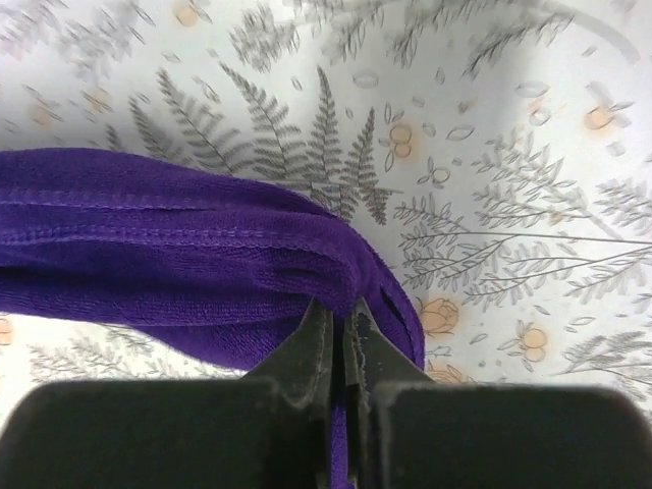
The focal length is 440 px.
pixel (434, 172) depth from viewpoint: 187mm
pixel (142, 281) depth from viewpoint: 177mm
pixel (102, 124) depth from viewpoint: 210mm
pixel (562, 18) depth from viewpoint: 165mm
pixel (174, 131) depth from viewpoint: 204mm
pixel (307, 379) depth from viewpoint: 78mm
